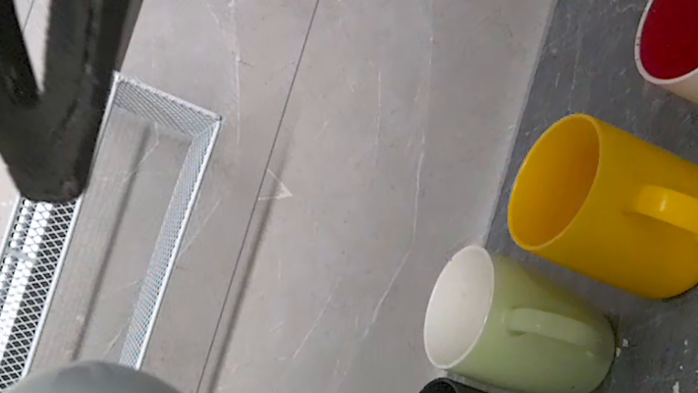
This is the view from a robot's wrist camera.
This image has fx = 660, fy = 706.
Q1. Suppose a camera move to centre the yellow mug at 617,211 is too small. Which side of centre will the yellow mug at 617,211 still be on, right or left?
A1. right

Q2. Splitting the image with a vertical line between the light green mug at 512,330 and the yellow mug at 617,211, is the yellow mug at 617,211 in the right or left part?
A2. right

Q3. Is it true that the light green mug at 512,330 is anywhere but the right half of the image?
A3. no

